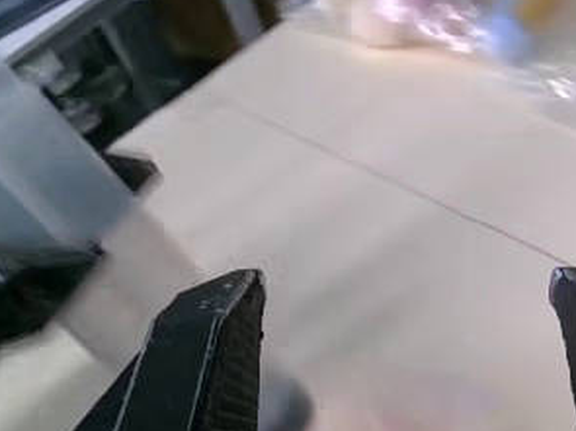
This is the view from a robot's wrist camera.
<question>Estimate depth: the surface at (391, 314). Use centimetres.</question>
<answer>About 40.9 cm from the camera.</answer>
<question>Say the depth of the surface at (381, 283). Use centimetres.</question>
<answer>It's roughly 43.2 cm from the lens.</answer>
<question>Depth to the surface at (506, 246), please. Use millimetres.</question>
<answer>411 mm from the camera.</answer>
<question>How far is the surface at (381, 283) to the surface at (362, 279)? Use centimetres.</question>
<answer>That's roughly 1.4 cm.</answer>
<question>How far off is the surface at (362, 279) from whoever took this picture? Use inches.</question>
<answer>Somewhere near 17.4 in.</answer>
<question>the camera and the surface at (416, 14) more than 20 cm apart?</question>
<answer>yes</answer>
